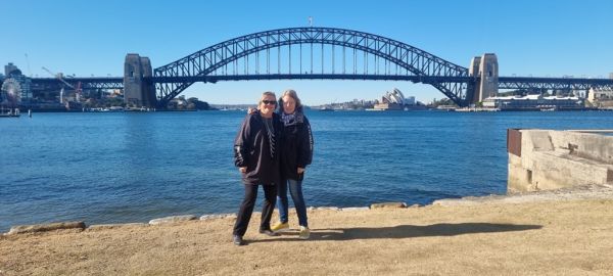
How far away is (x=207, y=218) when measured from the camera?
5789 mm

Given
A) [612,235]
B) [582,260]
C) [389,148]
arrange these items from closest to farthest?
[582,260]
[612,235]
[389,148]

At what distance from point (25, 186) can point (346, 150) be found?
582 inches

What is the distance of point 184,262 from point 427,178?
472 inches

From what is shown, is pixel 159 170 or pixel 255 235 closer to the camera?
pixel 255 235

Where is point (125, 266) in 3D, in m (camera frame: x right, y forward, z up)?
(-1.41, 3.74, -1.00)

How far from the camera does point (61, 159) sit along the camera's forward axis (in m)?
20.5

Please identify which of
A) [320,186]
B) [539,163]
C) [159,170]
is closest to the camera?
[539,163]

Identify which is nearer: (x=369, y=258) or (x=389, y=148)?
(x=369, y=258)

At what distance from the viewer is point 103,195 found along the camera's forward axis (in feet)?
38.6

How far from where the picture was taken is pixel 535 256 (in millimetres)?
3648

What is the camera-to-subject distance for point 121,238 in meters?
4.61

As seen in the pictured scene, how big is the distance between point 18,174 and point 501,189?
15.1 m

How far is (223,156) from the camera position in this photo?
21156mm

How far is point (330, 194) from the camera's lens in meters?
11.5

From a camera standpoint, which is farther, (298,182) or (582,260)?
(298,182)

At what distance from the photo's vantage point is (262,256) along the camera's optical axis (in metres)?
3.92

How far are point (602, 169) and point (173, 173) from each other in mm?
12437

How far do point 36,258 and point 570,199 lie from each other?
5.97 meters

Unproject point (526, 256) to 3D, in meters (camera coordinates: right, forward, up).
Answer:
(1.68, 3.66, -0.90)

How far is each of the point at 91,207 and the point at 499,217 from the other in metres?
8.50

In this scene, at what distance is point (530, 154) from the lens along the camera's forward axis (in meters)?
10.4

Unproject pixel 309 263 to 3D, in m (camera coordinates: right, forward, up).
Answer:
(0.02, 3.70, -0.97)
